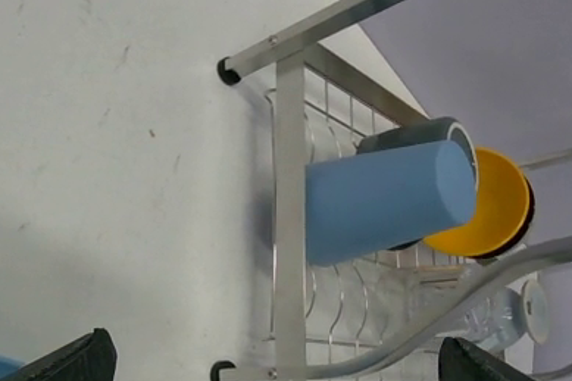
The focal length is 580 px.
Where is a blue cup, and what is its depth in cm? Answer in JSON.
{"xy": [374, 200], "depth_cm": 40.9}
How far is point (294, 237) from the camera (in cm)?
42.9
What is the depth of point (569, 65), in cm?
65.9
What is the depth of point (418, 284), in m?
0.536
